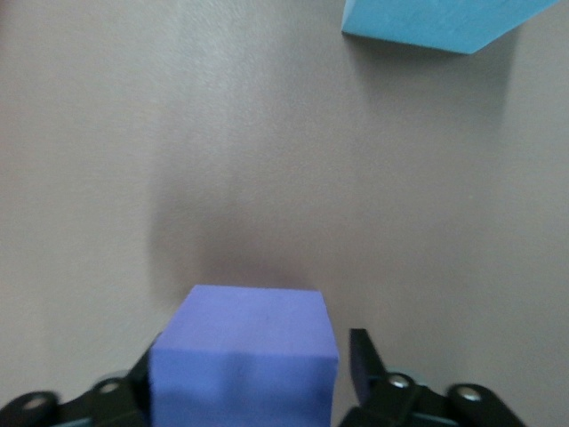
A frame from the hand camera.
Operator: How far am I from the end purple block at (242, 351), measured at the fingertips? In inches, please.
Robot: 2.6in
